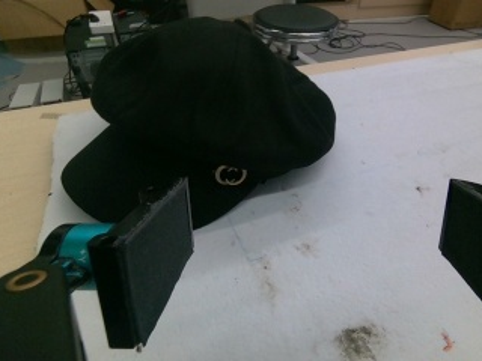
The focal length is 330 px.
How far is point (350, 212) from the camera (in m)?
0.28
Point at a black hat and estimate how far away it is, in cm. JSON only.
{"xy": [219, 116], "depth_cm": 23.7}
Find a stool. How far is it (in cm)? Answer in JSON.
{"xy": [292, 24], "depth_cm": 111.1}
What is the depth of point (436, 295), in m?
0.22
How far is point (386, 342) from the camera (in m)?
0.20
